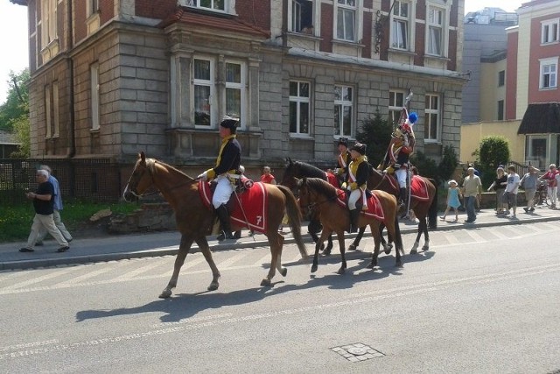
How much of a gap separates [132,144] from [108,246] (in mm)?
6337

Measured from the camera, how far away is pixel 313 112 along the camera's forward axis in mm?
23359

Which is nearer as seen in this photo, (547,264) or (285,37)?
(547,264)

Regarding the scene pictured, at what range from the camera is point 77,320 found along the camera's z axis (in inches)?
270

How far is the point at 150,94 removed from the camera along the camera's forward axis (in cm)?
1877

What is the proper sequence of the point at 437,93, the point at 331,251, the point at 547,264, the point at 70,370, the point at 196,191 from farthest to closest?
1. the point at 437,93
2. the point at 331,251
3. the point at 547,264
4. the point at 196,191
5. the point at 70,370

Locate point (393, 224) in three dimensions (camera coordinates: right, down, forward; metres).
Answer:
(2.35, 0.78, 10.99)

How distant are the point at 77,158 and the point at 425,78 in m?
17.2

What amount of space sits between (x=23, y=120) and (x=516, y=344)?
4360 cm

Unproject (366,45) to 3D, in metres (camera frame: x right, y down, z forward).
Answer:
(4.02, -6.62, 24.70)

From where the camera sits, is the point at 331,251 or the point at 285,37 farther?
the point at 285,37

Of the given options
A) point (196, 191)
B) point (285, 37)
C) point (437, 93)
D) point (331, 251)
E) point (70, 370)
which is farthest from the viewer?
point (437, 93)

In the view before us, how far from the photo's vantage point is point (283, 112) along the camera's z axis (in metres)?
22.2

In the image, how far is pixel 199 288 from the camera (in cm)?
867

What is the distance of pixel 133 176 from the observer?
8203mm

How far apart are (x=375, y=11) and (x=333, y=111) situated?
17.5 ft

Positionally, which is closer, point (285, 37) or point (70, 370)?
point (70, 370)

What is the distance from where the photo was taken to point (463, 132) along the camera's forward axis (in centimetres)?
4144

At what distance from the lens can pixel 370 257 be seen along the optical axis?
1201cm

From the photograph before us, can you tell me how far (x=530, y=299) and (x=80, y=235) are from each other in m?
11.4

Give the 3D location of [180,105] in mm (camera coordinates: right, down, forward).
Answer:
(-3499, -2867, 18641)

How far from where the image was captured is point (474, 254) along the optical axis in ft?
40.1

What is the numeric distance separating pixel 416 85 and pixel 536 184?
734 cm
